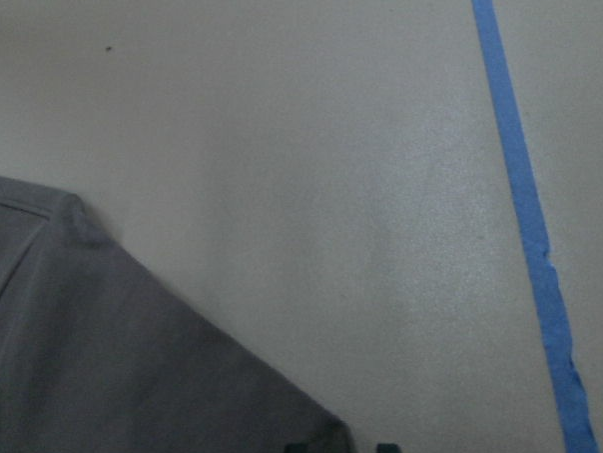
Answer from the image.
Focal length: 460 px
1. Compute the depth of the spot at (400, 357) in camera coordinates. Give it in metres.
0.171
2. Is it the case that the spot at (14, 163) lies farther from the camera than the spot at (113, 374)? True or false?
true
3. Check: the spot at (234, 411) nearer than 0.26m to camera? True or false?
true
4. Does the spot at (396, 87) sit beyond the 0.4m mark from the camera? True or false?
false
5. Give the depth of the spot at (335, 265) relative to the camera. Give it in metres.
0.192
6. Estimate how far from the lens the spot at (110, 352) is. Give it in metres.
0.191
